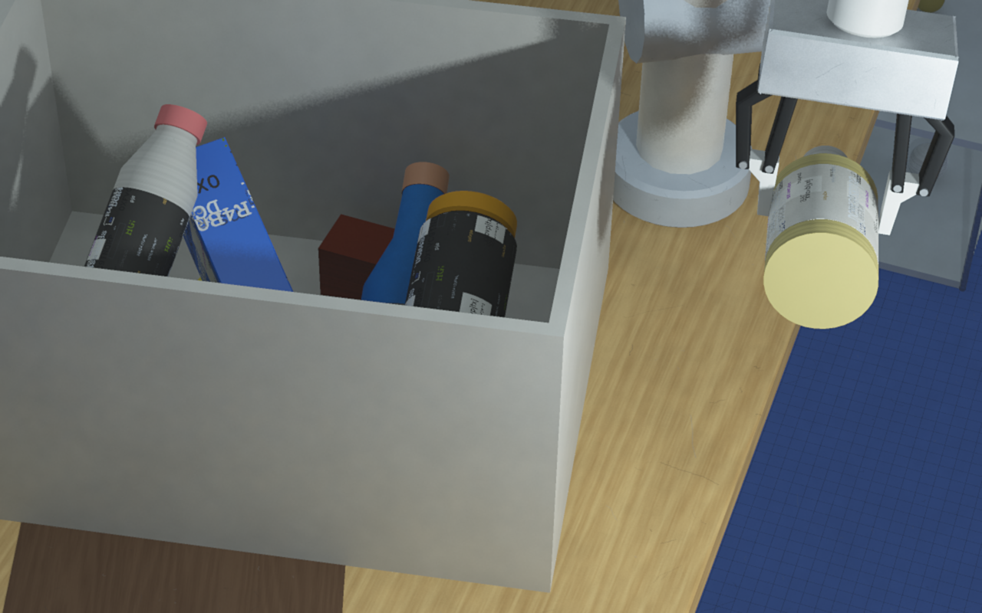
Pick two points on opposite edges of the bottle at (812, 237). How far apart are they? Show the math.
Actual size: about 6.2 cm
Endpoints: (766, 237), (878, 237)
Apparent size = 878 - 766 = 112 px
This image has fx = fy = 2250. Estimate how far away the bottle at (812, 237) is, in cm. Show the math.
Distance = focal length * actual size / apparent size = 2250 * 6.2 / 112 = 124.6 cm
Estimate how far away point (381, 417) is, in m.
1.30
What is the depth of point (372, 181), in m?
1.56
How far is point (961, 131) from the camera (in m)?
2.76
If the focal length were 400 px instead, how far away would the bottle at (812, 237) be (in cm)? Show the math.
Distance = focal length * actual size / apparent size = 400 * 6.2 / 112 = 22.1 cm
